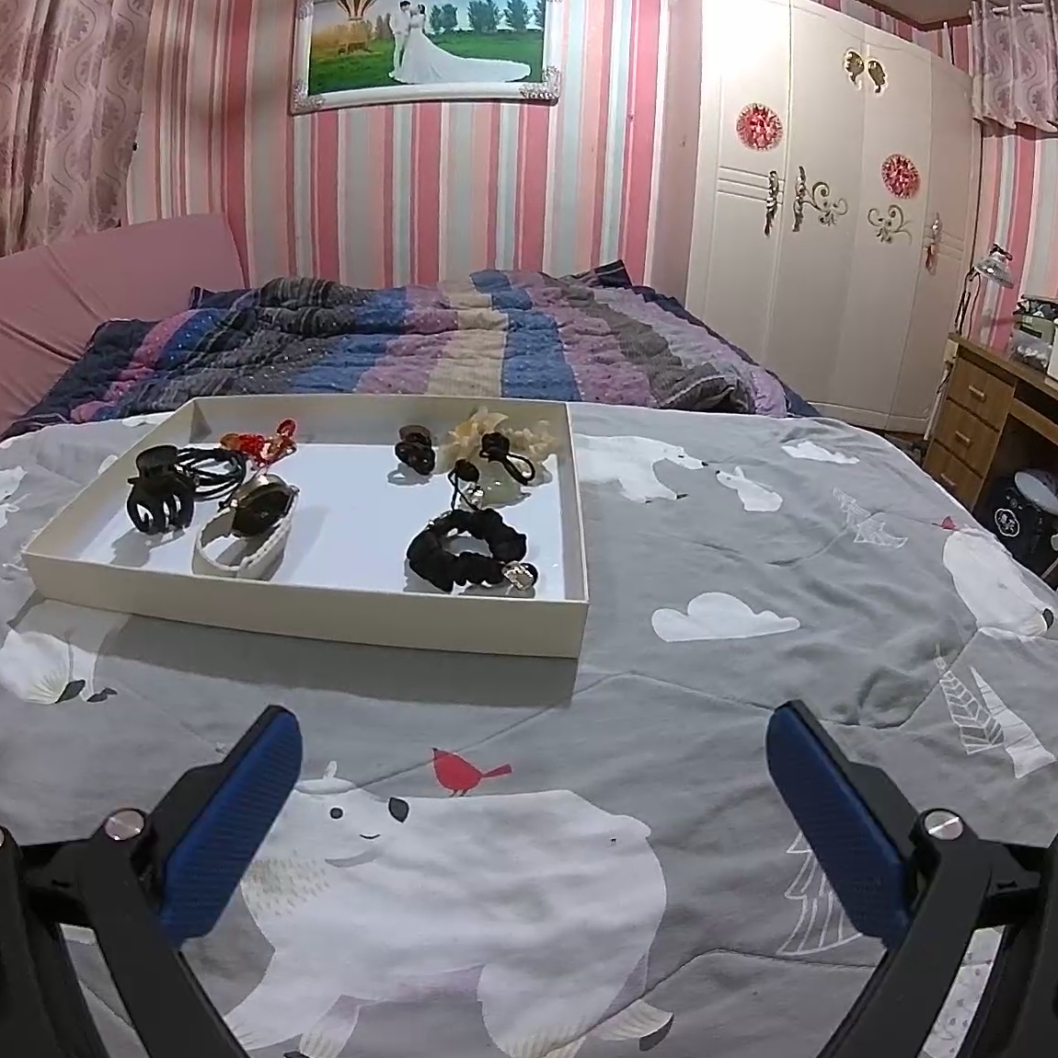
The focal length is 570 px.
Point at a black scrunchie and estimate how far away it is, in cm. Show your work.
Location: (429, 556)
Edges: (406, 553), (527, 547)
Apparent size = √((527 − 406)² + (553 − 547)²) = 121 px
Physical size ≈ 6.4 cm
Depth = focal length × physical size / apparent size = 570 × 6.4 / 121 = 30.1 cm
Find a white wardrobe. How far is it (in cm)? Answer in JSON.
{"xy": [812, 232], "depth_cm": 201.0}
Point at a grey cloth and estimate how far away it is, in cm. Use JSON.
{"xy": [618, 930], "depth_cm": 15.1}
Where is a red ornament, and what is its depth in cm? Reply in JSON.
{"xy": [761, 128], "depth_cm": 176.5}
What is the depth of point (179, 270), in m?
1.972
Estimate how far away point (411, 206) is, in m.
2.460
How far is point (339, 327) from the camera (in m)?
1.596
